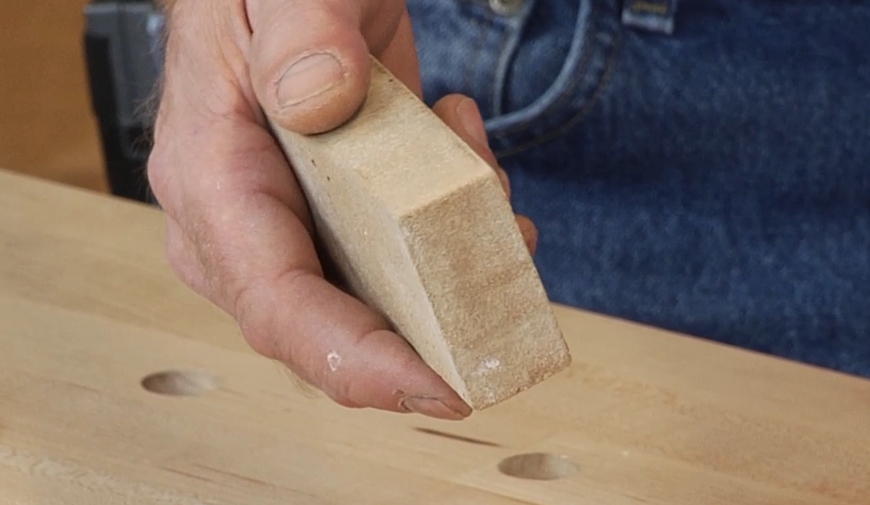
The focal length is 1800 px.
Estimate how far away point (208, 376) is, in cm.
47.6
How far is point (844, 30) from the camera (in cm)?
55.9
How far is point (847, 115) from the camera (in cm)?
56.8
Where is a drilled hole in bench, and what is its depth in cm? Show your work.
Position in the image: (537, 466)
Opposite edges: (499, 465), (576, 467)
Apparent size = sqrt((576 - 499)^2 + (467 - 465)^2) = 77 px
Real size ≈ 1.9 cm
Distance = focal length * real size / apparent size = 1800 * 1.9 / 77 = 44.4 cm
